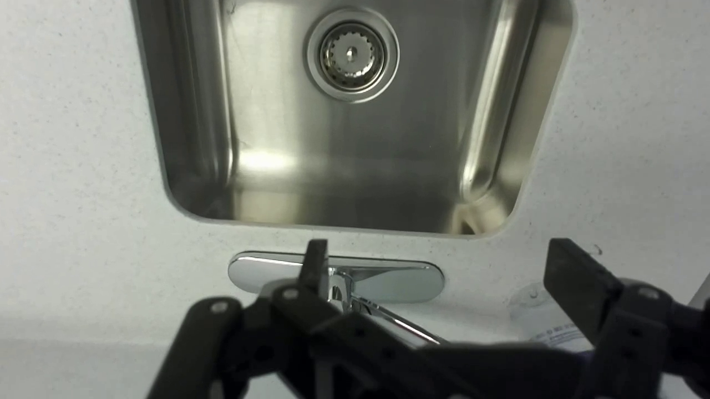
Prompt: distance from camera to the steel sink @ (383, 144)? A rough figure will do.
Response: That's 0.58 meters.

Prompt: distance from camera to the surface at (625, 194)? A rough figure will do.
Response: That's 0.43 meters.

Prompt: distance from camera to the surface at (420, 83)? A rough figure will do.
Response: That's 0.54 meters.

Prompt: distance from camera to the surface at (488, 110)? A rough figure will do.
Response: That's 0.53 meters.

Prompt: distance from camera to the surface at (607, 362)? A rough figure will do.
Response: That's 0.08 meters.

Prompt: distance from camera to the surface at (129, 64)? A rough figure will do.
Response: That's 0.37 meters.

